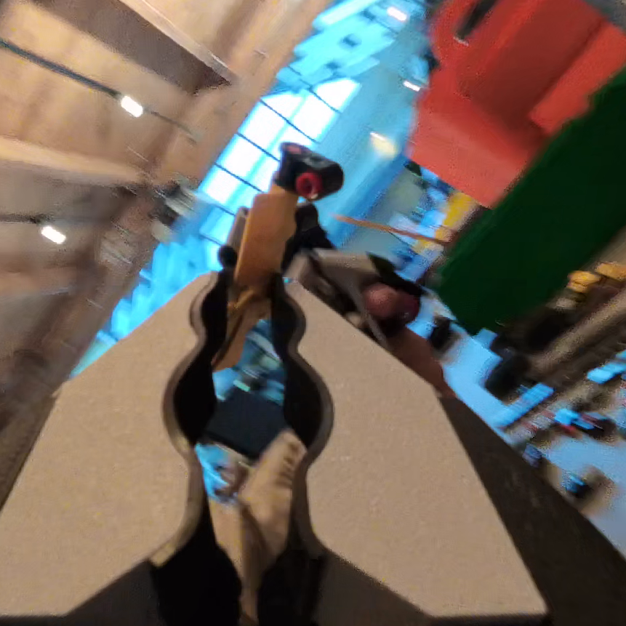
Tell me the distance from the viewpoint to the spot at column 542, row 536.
around 74 millimeters
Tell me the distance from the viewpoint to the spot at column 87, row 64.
around 4080 millimeters
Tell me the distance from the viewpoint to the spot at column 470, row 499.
around 78 millimeters
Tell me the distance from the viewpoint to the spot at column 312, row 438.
around 103 millimeters
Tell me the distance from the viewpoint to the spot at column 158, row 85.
around 4992 millimeters
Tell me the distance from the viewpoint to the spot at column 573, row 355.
around 440 millimeters
